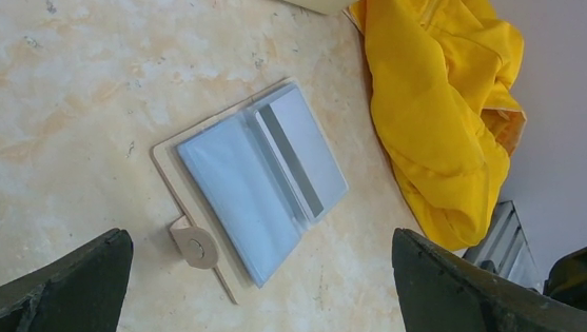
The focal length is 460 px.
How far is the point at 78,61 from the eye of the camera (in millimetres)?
226

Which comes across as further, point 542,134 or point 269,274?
point 542,134

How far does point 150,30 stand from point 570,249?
0.75 meters

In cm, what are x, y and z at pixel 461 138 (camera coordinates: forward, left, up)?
(41.6, -14.7, 2.4)

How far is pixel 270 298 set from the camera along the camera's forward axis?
28.6 cm

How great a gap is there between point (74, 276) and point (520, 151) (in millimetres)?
781

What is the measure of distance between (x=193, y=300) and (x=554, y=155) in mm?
681

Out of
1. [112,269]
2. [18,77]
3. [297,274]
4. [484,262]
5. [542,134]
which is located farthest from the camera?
[542,134]

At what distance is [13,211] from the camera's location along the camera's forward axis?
0.18 meters

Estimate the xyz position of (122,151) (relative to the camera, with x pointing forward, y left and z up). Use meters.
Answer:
(0.231, 0.089, 0.008)

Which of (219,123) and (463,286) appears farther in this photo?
(219,123)

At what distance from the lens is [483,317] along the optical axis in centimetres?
8.9

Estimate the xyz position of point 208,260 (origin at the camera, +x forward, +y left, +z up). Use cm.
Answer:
(21.5, 4.1, -4.5)

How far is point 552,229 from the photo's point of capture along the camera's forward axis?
2.509ft

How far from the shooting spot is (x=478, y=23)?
0.57 meters

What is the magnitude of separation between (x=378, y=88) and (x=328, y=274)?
0.668 ft

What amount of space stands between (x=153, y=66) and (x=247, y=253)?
12.2cm

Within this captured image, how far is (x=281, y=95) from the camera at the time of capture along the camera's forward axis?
33.3cm

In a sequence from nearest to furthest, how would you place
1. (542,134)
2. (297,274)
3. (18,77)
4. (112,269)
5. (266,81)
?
(112,269) < (18,77) < (297,274) < (266,81) < (542,134)

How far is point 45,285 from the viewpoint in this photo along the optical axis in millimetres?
90

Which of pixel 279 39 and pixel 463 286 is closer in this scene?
pixel 463 286

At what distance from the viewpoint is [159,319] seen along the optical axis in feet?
0.73

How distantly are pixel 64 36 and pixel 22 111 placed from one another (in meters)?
0.05
